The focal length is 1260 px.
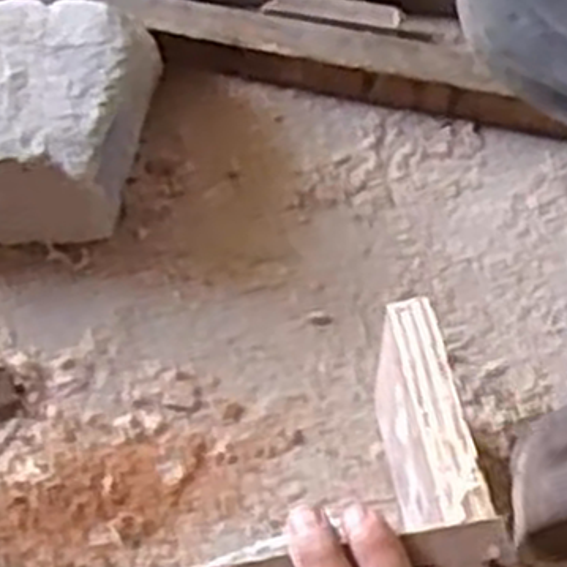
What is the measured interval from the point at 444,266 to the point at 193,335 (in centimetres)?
13.6

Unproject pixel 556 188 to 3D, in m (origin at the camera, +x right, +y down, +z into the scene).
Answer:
(0.147, -0.051, 0.683)

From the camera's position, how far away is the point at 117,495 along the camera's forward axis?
0.603 meters

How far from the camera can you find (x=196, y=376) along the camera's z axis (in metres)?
0.636

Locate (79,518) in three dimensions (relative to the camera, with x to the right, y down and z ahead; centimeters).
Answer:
(-9.7, 11.1, 59.9)

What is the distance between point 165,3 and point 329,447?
26.3cm

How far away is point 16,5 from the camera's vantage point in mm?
649

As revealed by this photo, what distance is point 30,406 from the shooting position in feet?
2.056

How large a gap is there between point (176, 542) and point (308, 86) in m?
0.265

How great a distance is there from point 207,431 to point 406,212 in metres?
0.162

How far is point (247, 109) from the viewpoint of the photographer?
2.322 ft

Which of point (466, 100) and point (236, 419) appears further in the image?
point (466, 100)

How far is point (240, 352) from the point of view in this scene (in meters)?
0.642

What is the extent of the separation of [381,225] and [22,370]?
0.664 feet

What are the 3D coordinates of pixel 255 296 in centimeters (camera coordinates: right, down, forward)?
(-1.5, 0.6, 65.5)

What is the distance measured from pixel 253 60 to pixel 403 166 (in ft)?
0.336

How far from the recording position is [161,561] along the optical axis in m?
0.593

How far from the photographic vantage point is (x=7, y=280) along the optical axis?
26.00 inches

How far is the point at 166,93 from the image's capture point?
0.703 meters
